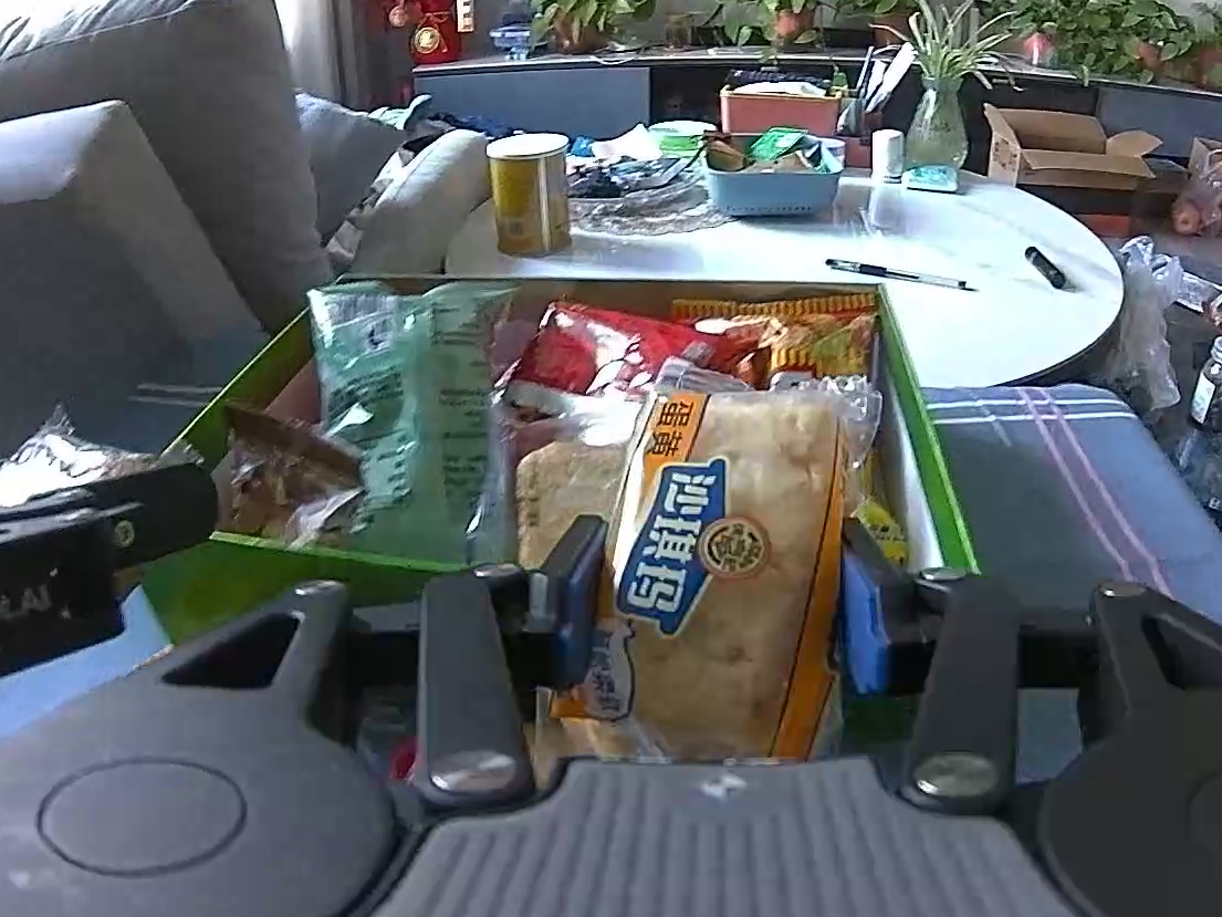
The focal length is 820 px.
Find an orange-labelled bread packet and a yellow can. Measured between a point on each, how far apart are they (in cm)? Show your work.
Orange-labelled bread packet: pixel (726, 555), depth ≈ 11.2 cm
Yellow can: pixel (529, 196), depth ≈ 81.4 cm
Gap across the image ≈ 25.9 cm
Depth gap = 81.4 - 11.2 = 70.2 cm
Straight-line distance = √(gap across the image² + depth gap²) = √(25.9² + 70.2²) = 74.8 cm
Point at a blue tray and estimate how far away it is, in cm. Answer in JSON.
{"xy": [775, 185], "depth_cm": 91.7}
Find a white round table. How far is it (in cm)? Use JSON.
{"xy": [1003, 337], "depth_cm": 68.3}
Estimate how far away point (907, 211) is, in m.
0.975
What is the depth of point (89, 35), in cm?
36.8
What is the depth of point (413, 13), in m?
2.019
